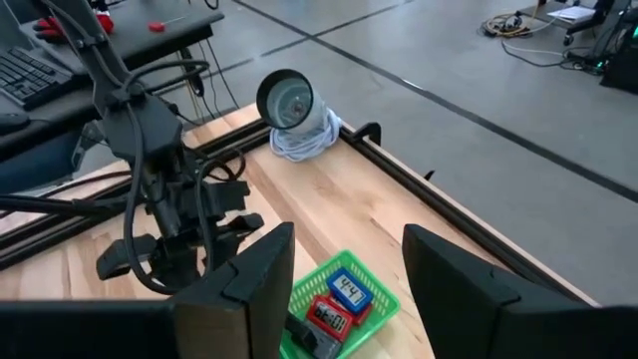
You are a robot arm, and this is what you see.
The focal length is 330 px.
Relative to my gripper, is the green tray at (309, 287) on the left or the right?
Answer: That's left.
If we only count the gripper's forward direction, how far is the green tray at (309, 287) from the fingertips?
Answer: 28.1cm ahead.
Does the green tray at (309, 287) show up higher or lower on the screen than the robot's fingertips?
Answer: The green tray at (309, 287) is lower in the picture.
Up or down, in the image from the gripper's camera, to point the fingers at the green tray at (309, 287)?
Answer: Go down.
